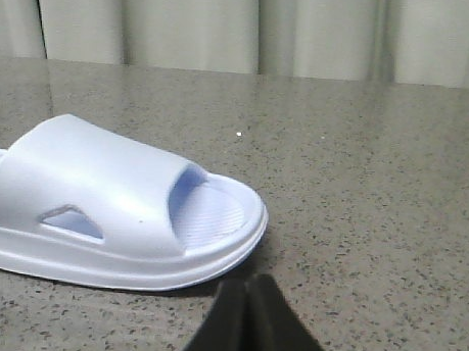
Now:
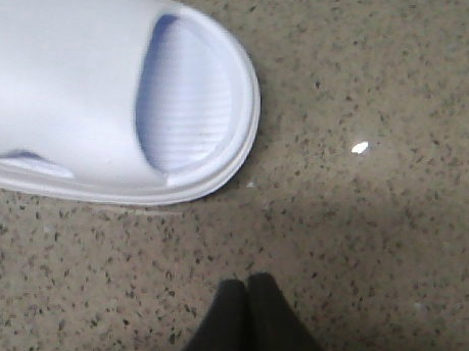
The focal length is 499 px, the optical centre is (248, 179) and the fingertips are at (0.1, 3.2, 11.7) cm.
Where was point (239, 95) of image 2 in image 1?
[251, 208]
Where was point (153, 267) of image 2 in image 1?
[155, 340]
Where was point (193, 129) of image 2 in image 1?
[210, 231]
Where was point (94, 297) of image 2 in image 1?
out of view
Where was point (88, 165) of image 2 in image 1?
[122, 223]
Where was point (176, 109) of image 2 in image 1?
[197, 223]
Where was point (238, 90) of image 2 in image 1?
[249, 206]
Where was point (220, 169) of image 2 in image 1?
[231, 247]
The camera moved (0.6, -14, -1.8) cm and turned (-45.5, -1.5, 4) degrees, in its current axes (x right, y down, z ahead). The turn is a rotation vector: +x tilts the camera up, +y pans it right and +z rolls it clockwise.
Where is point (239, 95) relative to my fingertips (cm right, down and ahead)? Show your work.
Same point in image 1: (251, 208)
Lens distortion: small
With the camera's turn undone = (251, 208) rotated by (45.5, 1.5, -4) degrees = (253, -274)
Disparity in y = -274 - 95 = -369 px
Pixels from centre = -274 - 179 = -453 px
Depth = (focal length · move down - pixels from centre · move ahead) / disparity = (499 · (-14) - (-453) · (-1.8)) / (-369) = (-6986 - 815.4) / (-369) = -7801.4 / (-369) = 21.1 cm
Right of the camera = (x - centre x) · depth / focal length = (239 - 248) · 21.1 / 499 = -0.4 cm
Down from the camera = (y - centre y) · depth / focal length = (95 - 179) · 21.1 / 499 = -3.6 cm
Offset = (right, down, depth) - fingertips = (-0.4, -3.6, 21.1) - (0.1, 3.2, 11.7) = (-0.5, -6.8, 9.4) cm
Would the fingertips close on that exact spot? no
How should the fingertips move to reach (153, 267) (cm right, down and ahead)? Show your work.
Same point in image 1: (155, 340)
Lens distortion: small
With the camera's turn undone = (155, 340) rotated by (45.5, 1.5, -4) degrees = (160, -75)
Disparity in y = -75 - 267 = -342 px
Pixels from centre = -75 - 179 = -254 px
Depth = (focal length · move down - pixels from centre · move ahead) / disparity = (499 · (-14) - (-254) · (-1.8)) / (-342) = (-6986 - 457.2) / (-342) = -7443.2 / (-342) = 21.8 cm
Right of the camera = (x - centre x) · depth / focal length = (153 - 248) · 21.8 / 499 = -4.2 cm
Down from the camera = (y - centre y) · depth / focal length = (267 - 179) · 21.8 / 499 = 3.8 cm
Offset = (right, down, depth) - fingertips = (-4.2, 3.8, 21.8) - (0.1, 3.2, 11.7) = (-4.3, 0.6, 10.1) cm
Would the fingertips close on that exact spot? no
